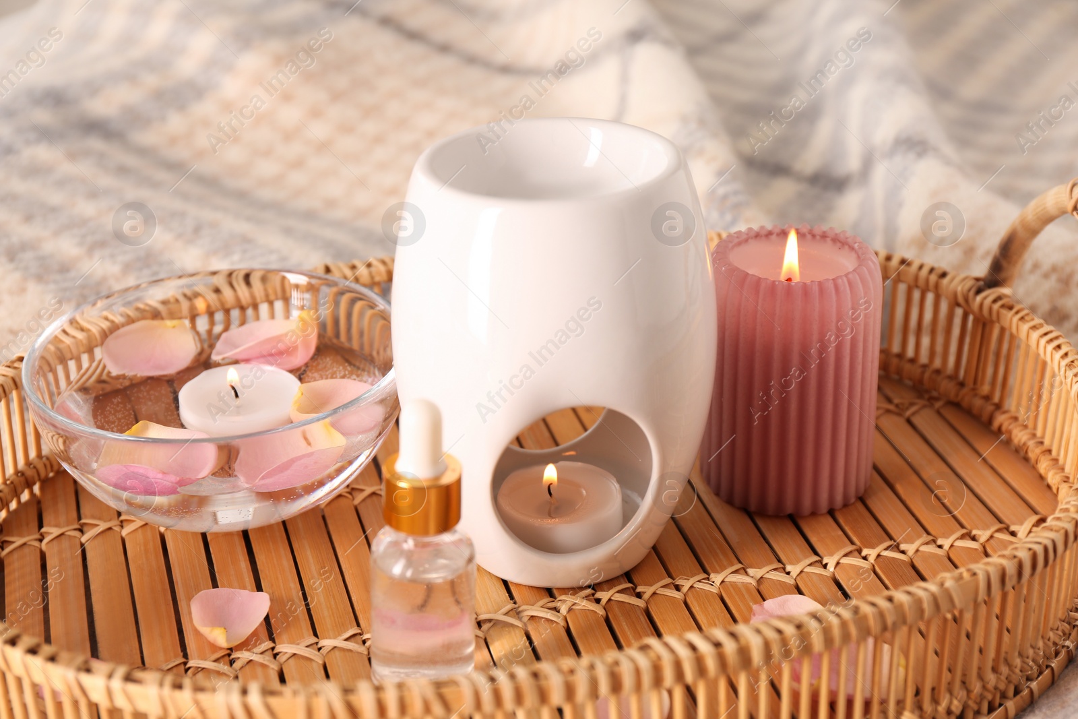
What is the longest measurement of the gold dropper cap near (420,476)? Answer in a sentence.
The actual length of the gold dropper cap near (420,476) is close to 3.7 cm.
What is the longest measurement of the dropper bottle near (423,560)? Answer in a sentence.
The actual length of the dropper bottle near (423,560) is close to 7.7 cm.
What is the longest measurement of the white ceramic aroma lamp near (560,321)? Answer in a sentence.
The actual length of the white ceramic aroma lamp near (560,321) is close to 13.5 cm.
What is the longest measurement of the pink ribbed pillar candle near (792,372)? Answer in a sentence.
The actual length of the pink ribbed pillar candle near (792,372) is close to 9.4 cm.
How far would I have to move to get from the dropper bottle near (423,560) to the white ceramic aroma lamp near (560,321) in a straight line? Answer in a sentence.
As the crow flies, the dropper bottle near (423,560) to the white ceramic aroma lamp near (560,321) is 7.7 cm.
